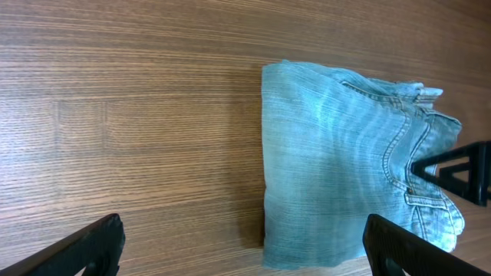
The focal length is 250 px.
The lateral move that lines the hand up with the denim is 124 mm to the right.
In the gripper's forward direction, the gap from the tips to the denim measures 198 mm.
